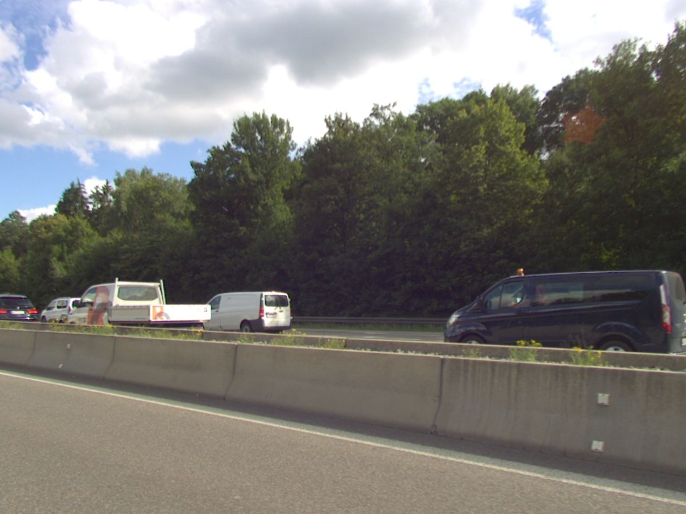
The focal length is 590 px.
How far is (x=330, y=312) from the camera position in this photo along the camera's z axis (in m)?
45.7

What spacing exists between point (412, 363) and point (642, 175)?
1320 inches

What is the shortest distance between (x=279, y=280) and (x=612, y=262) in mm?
24876

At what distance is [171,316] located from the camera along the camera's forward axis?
617 inches

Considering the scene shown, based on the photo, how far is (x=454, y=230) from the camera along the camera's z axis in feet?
125

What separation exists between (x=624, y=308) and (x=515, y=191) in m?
26.0

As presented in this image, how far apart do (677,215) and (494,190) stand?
9.71 m

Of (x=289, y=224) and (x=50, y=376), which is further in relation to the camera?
(x=289, y=224)

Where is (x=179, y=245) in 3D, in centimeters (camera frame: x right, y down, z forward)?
(-1584, -104, 5713)

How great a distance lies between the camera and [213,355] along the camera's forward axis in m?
9.06

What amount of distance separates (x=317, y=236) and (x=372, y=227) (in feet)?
17.9

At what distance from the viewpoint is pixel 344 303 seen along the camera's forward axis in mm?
44908

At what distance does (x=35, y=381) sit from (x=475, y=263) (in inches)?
1270

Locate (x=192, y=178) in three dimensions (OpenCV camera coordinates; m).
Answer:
(-13.90, -7.02, 54.80)

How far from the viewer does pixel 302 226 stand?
4678 centimetres

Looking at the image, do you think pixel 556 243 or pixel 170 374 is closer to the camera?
pixel 170 374

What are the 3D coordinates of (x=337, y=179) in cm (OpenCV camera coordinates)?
(-48, -575, 4602)

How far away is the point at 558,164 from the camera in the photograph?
5090 centimetres

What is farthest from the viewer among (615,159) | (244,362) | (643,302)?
(615,159)

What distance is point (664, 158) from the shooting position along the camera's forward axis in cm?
3062

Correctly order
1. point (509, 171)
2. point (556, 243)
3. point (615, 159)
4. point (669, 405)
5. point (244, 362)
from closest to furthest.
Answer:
point (669, 405) < point (244, 362) < point (615, 159) < point (556, 243) < point (509, 171)

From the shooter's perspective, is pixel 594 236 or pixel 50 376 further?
pixel 594 236

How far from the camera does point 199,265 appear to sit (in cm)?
5389
